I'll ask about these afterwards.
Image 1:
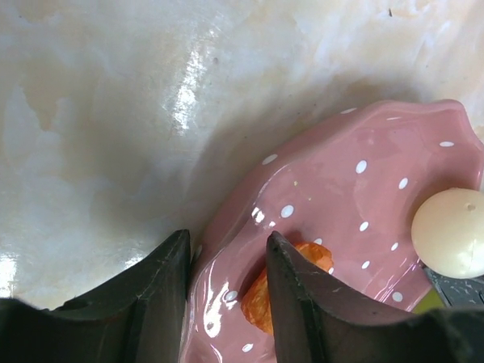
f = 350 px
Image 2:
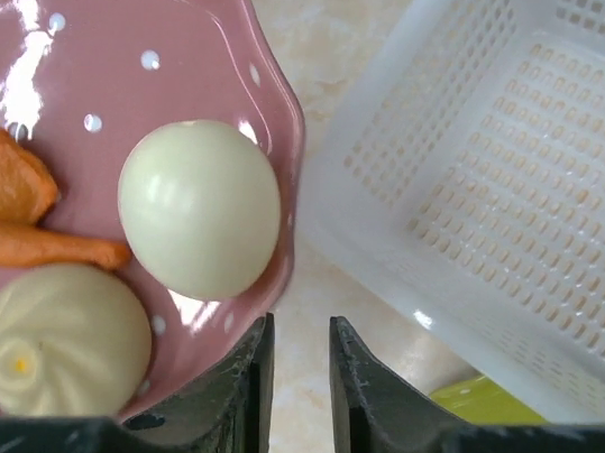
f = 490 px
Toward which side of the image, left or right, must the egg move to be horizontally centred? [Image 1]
left
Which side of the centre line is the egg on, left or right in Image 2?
left
